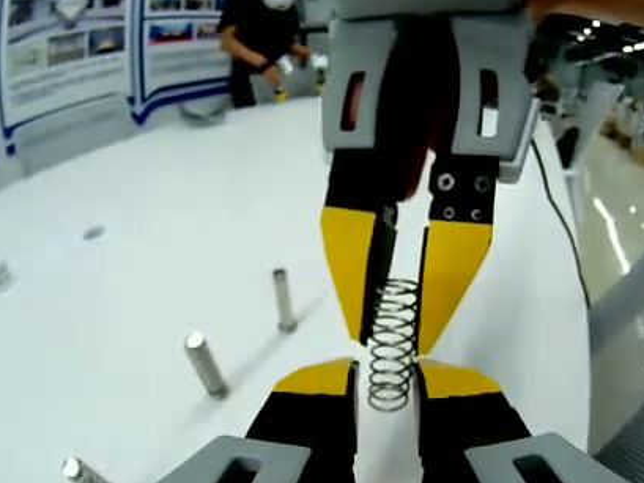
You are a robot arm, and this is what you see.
**Question:** What's the depth of the surface at x=526, y=71 in this frame? Measure in metres.
**Answer:** 0.088 metres

**Question:** How far is the surface at x=369, y=148 from me, looking through this camera? Measure in metres.
**Answer:** 0.110 metres

**Question:** What distance is the surface at x=452, y=263 from the camera at? Measure in metres.
**Answer:** 0.095 metres

**Question:** Of the surface at x=356, y=93 and the surface at x=304, y=0, which has the smaller depth?
**Answer:** The surface at x=356, y=93

**Question:** Say which is nearer to the lens: the surface at x=328, y=14 or the surface at x=506, y=293.
**Answer:** The surface at x=506, y=293

